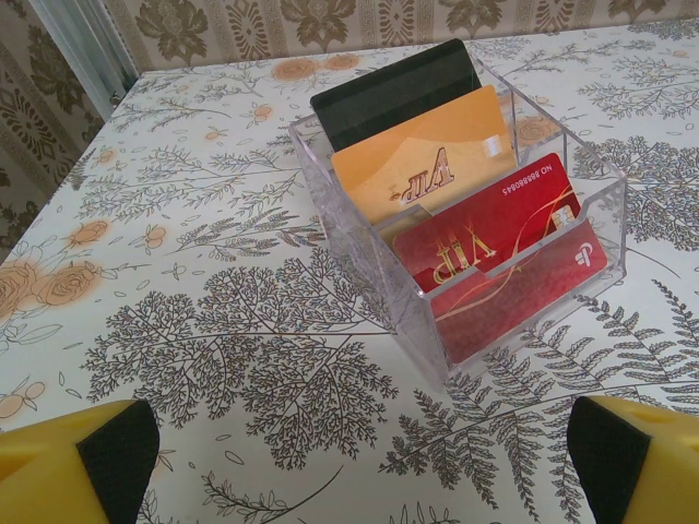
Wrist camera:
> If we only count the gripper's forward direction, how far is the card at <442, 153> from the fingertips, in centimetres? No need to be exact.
Close to 12 centimetres.
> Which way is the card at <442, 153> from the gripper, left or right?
Should be right.
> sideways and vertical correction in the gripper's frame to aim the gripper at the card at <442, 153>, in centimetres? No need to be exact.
Go 4 centimetres right and 3 centimetres up.
